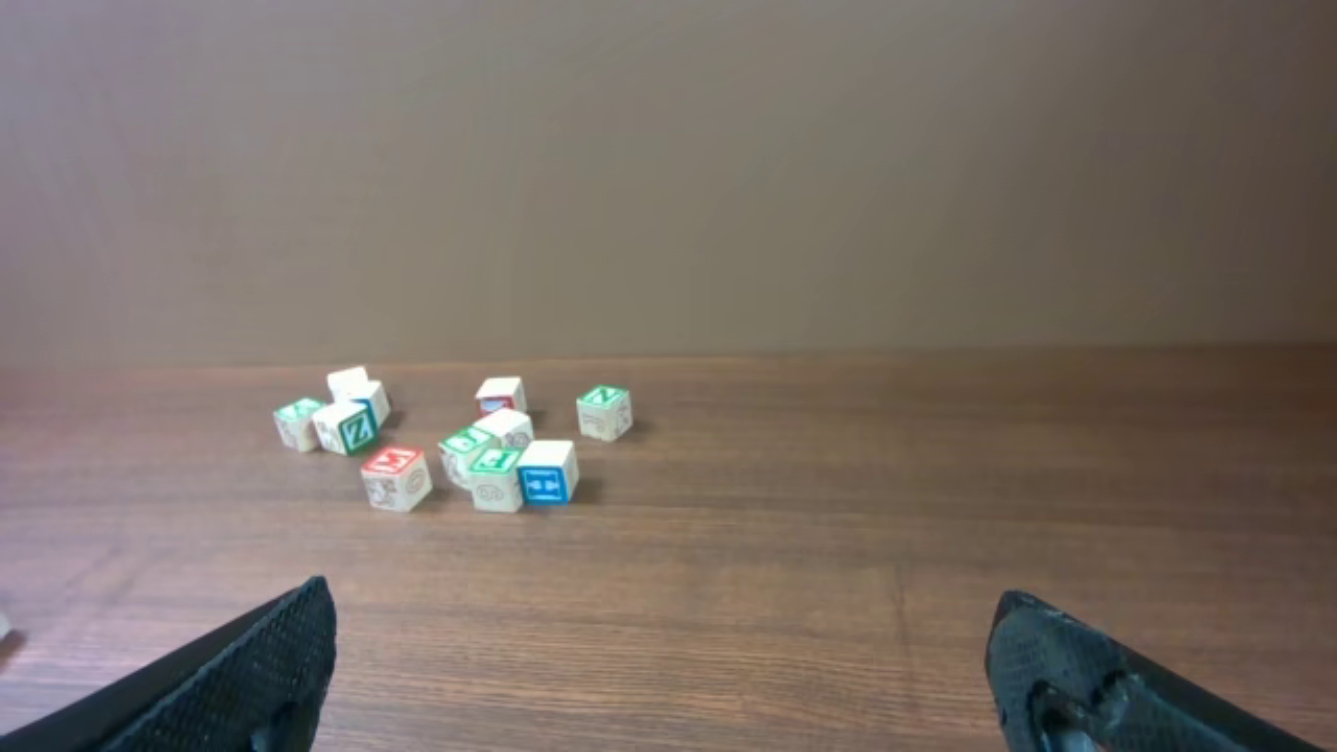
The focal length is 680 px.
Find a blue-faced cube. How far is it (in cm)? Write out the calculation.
Position in the image: (345, 425)
Opposite edges: (318, 438), (370, 417)
Apparent size = sqrt((370 - 318)^2 + (438 - 417)^2) = 56 px
Actual size: about 4.1 cm
Depth = focal length * actual size / apparent size = 680 * 4.1 / 56 = 49.8 cm
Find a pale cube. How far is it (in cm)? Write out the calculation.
Position in the image: (494, 471)
Opposite edges: (495, 449), (498, 510)
Apparent size = sqrt((498 - 495)^2 + (510 - 449)^2) = 61 px
Actual size: about 3.9 cm
Depth = focal length * actual size / apparent size = 680 * 3.9 / 61 = 43.5 cm
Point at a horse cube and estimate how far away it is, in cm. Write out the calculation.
Position in the image: (550, 471)
Opposite edges: (548, 441), (548, 504)
Apparent size = 504 - 441 = 63 px
Actual size: about 4.0 cm
Depth = focal length * actual size / apparent size = 680 * 4.0 / 63 = 43.2 cm
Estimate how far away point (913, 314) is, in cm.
60.0
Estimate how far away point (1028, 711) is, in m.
0.084
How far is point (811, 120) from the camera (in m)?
0.534
